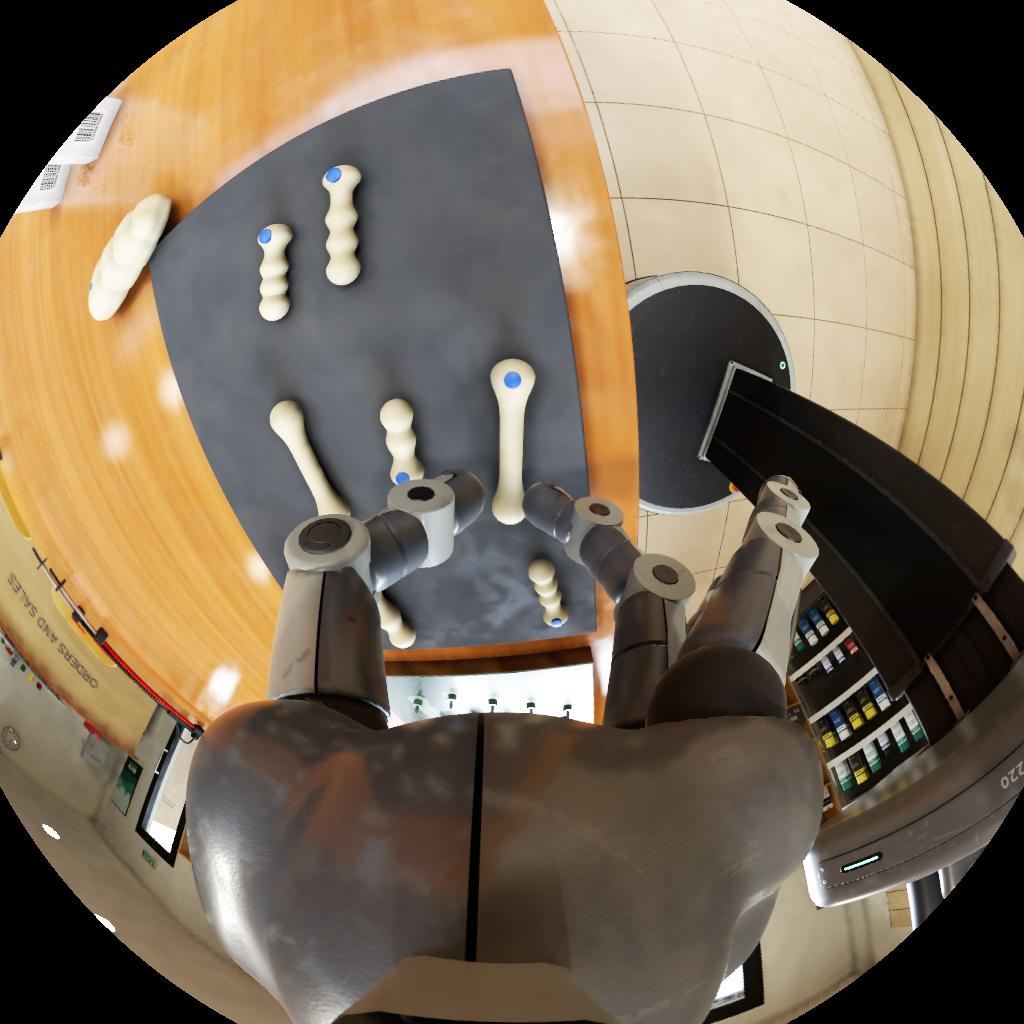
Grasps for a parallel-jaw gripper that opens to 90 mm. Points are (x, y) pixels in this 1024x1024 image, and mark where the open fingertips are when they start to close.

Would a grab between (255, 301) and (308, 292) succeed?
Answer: Yes

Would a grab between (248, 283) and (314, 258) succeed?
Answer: Yes

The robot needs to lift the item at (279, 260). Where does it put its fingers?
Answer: [[257, 277], [305, 266]]

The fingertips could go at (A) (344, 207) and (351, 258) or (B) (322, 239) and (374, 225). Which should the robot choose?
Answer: B

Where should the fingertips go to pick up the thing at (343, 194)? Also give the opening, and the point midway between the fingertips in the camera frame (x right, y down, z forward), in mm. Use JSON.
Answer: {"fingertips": [[316, 234], [380, 218]], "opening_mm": 37, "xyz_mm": [-83, -143, 120]}

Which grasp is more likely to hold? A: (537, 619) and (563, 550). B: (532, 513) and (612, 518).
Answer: A

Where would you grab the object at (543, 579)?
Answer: [[521, 593], [573, 582]]

